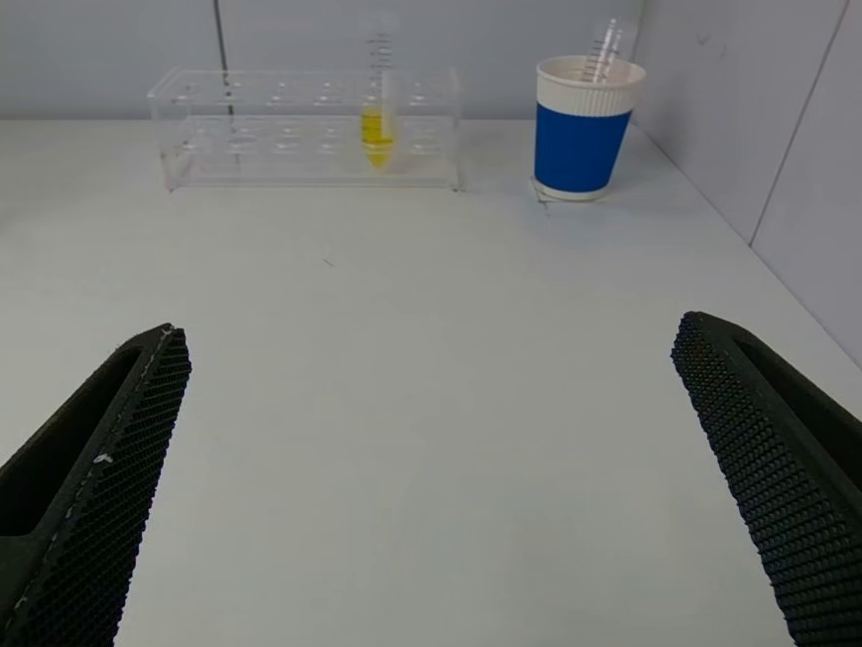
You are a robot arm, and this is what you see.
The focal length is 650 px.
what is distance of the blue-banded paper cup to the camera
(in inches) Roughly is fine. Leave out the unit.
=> 18
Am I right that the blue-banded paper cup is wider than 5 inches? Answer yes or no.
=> No.
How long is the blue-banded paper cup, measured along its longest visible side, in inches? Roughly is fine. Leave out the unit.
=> 3
